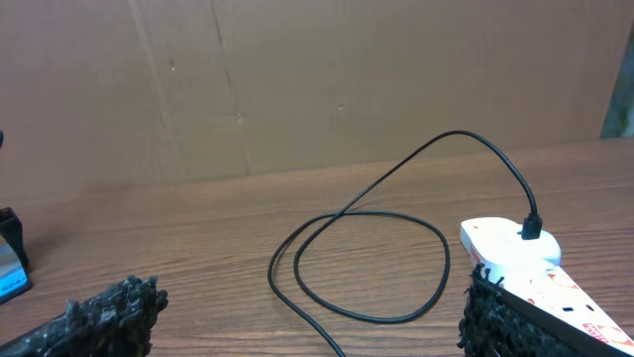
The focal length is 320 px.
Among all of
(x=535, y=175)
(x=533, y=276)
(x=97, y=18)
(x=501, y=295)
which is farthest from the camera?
(x=97, y=18)

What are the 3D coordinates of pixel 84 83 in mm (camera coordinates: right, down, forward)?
(-429, -174, 596)

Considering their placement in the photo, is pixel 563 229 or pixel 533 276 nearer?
pixel 533 276

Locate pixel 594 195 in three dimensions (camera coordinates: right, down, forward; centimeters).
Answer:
(36.9, 2.5, 41.9)

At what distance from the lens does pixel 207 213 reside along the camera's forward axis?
53.1 cm

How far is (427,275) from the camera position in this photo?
339 mm

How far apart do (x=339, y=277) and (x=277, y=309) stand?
7.5 cm

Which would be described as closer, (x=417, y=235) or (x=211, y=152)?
(x=417, y=235)

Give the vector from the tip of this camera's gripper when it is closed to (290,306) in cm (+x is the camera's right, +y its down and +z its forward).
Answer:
(-2.3, 9.5, 22.7)

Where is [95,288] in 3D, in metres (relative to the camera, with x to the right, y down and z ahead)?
(-0.274, 0.139, 0.399)

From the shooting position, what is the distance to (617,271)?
12.24 inches

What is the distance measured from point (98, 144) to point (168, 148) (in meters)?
0.146

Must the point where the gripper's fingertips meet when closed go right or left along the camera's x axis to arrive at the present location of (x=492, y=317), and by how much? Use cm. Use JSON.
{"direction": "right", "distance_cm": 4.6}

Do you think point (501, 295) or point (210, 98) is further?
point (210, 98)

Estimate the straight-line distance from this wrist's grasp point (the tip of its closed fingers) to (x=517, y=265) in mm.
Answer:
255

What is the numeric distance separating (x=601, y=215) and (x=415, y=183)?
0.750 feet

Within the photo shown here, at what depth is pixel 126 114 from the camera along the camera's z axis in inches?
24.27

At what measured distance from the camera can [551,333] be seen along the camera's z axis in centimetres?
6.3

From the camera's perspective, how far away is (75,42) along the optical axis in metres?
0.566

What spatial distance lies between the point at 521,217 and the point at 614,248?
0.089m

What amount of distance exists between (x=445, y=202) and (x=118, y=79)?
0.604 meters

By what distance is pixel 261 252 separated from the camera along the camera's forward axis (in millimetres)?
416

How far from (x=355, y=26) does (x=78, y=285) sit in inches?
21.59

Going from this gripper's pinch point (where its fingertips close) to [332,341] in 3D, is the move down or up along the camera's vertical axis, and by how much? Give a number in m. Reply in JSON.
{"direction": "down", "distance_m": 0.107}

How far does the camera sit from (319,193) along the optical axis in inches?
21.07

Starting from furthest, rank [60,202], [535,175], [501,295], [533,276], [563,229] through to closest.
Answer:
[60,202] > [535,175] > [563,229] > [533,276] > [501,295]

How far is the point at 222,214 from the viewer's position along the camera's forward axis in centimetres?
52.0
